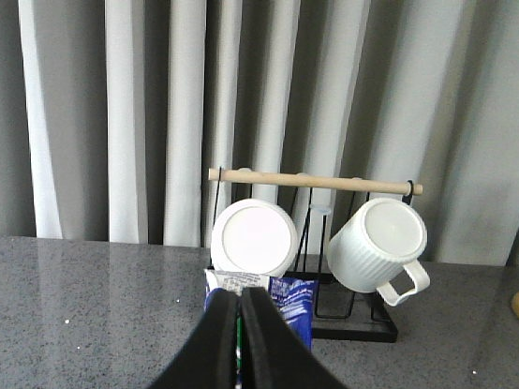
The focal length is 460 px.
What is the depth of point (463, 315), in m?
0.62
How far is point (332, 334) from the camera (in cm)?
53.0
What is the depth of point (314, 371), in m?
0.08
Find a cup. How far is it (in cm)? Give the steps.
Position in the image: (379, 244)
Edge pixels: (350, 219), (421, 290)
Size in pixels = √((421 − 350)² + (290 − 219)²) = 100 px
Physical size ≈ 9.7 cm
Depth = focal length × physical size ÷ size in pixels = 460 × 9.7 ÷ 100 = 44.6 cm
